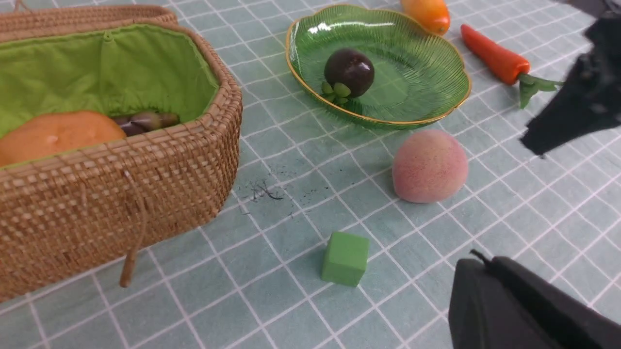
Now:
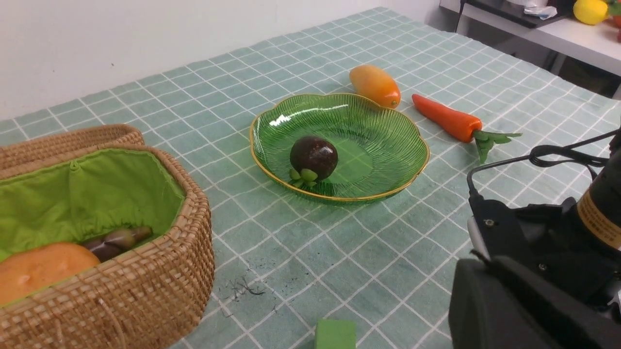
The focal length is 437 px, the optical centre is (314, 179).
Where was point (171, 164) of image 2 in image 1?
[208, 51]
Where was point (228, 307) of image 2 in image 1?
[246, 206]
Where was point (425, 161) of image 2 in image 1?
[464, 96]
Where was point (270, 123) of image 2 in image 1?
[309, 30]
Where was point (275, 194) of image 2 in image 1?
[304, 105]
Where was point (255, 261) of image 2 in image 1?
[277, 168]
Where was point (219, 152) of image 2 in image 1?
[251, 53]
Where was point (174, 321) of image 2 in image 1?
[194, 208]
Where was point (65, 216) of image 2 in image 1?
[93, 90]
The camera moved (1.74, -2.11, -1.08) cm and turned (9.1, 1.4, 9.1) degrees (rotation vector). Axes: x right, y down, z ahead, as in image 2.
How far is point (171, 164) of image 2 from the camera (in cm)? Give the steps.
In image 1: (208, 51)
Lens distortion: small
Corrected for the turn = (208, 51) rotated by (-9.1, -1.4, -9.1) degrees = (187, 141)
Parallax in y = 141 - 164 = -23 px
Pixels from centre = 141 - 179 = -38 px
Depth = (focal length · move down - pixels from centre · move ahead) / parallax = (437 · (-2.11) - (-38) · (-1.08)) / (-23) = (-922.07 - 41.04) / (-23) = -963.11 / (-23) = 41.9 cm
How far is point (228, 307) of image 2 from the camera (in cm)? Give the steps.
In image 1: (246, 206)
Lens distortion: small
Corrected for the turn = (246, 206) rotated by (-9.1, -1.4, -9.1) degrees = (244, 289)
Parallax in y = 289 - 307 = -18 px
Pixels from centre = 289 - 179 = 110 px
Depth = (focal length · move down - pixels from centre · move ahead) / parallax = (437 · (-2.11) - 110 · (-1.08)) / (-18) = (-922.07 - (-118.8)) / (-18) = -803.27 / (-18) = 44.6 cm
